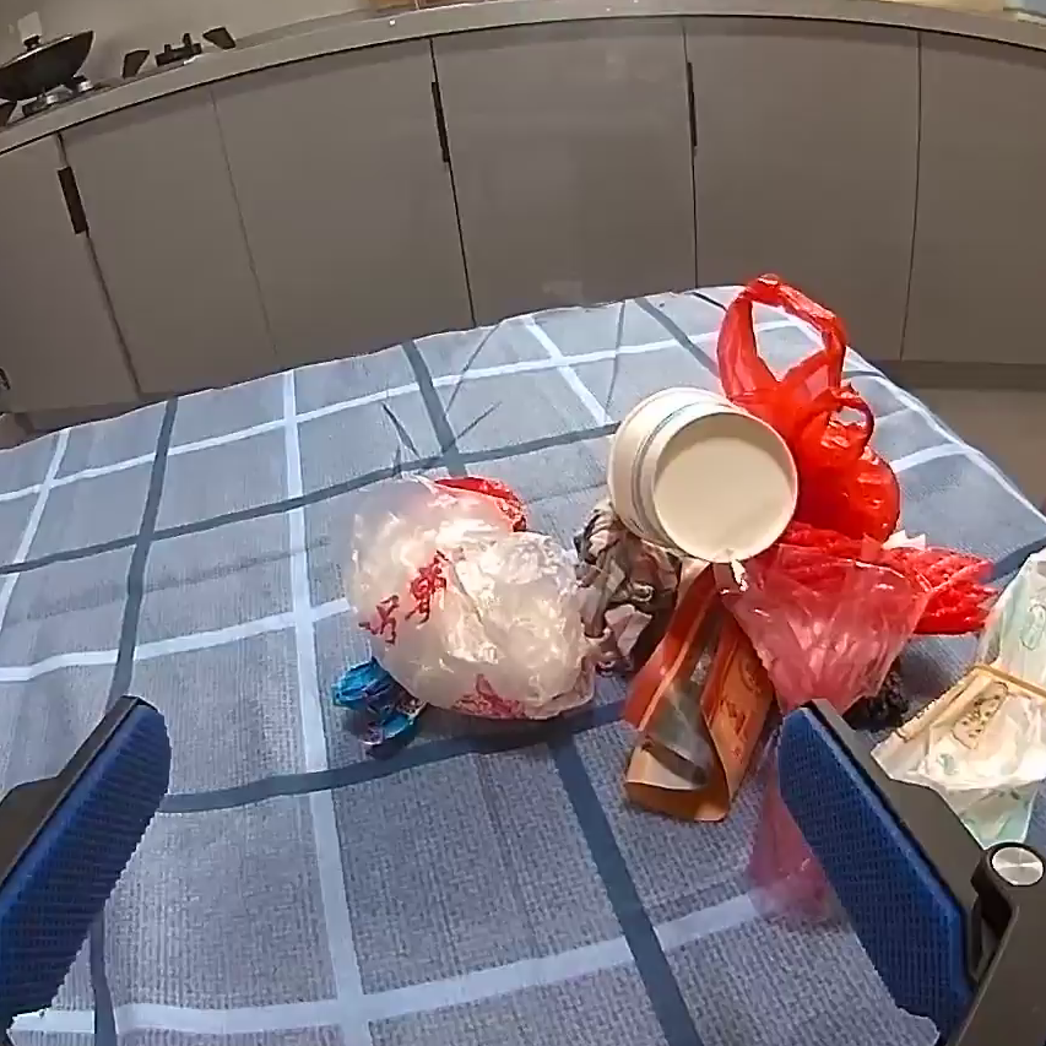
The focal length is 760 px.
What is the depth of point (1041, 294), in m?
1.16
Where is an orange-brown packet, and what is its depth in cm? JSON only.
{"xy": [694, 721], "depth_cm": 25.4}
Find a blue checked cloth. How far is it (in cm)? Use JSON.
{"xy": [346, 917], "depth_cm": 24.8}
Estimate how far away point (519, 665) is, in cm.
28.2
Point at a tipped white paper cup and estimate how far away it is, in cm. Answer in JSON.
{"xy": [700, 482], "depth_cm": 24.8}
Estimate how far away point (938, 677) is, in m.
0.29
